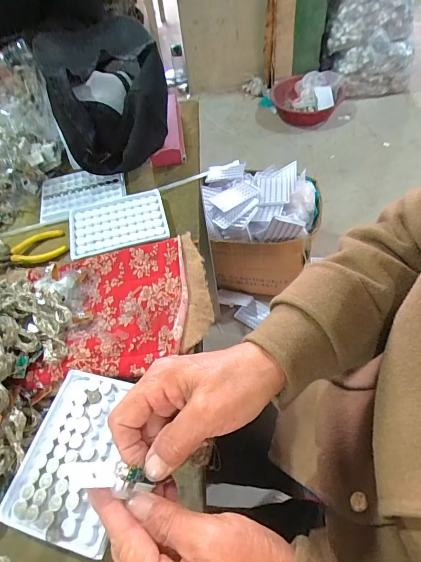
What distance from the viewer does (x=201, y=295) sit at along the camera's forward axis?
399mm

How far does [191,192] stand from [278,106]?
1.538m

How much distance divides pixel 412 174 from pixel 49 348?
1.568m

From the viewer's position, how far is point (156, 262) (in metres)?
0.425

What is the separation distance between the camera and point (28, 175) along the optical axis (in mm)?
528

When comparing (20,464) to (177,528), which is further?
(20,464)

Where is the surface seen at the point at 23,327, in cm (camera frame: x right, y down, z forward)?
(-20.2, 5.0, 38.1)

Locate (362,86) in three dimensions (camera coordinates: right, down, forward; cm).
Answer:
(73.6, -94.3, 171.0)

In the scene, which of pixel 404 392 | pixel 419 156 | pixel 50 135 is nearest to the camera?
pixel 404 392

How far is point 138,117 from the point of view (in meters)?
0.504

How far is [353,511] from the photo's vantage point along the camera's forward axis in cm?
29.1

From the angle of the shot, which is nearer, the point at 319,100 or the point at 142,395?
the point at 142,395

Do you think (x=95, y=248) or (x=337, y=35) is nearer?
(x=95, y=248)

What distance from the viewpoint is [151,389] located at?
0.764 feet

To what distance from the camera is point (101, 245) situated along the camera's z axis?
0.458 metres

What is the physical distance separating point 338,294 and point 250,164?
150.2cm

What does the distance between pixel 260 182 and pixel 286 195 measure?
0.342 ft

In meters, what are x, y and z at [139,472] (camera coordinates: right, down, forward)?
(-0.045, 0.122, 0.225)

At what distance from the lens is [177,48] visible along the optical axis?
183.1 centimetres

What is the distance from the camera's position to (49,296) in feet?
1.314

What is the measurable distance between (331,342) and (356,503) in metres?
0.147

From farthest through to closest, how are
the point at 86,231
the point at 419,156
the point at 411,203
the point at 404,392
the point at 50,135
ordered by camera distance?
the point at 419,156 → the point at 50,135 → the point at 86,231 → the point at 411,203 → the point at 404,392

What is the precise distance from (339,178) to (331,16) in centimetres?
71.4
